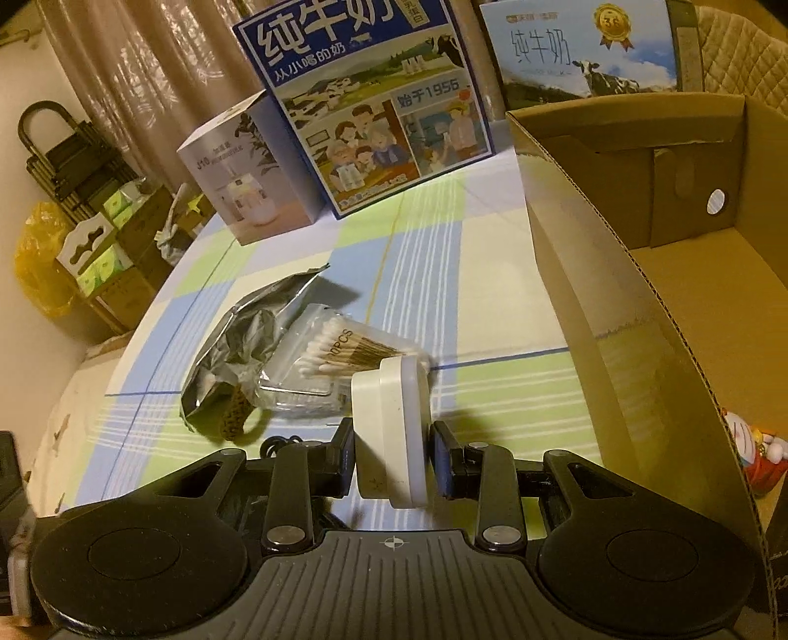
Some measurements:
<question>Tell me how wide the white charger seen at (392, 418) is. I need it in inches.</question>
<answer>1.0in</answer>
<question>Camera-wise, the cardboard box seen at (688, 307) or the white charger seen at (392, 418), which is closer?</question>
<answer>the white charger</answer>
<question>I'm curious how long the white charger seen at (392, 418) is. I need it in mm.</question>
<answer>55mm</answer>
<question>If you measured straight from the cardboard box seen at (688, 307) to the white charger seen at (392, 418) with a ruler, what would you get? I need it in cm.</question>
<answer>22.5cm</answer>
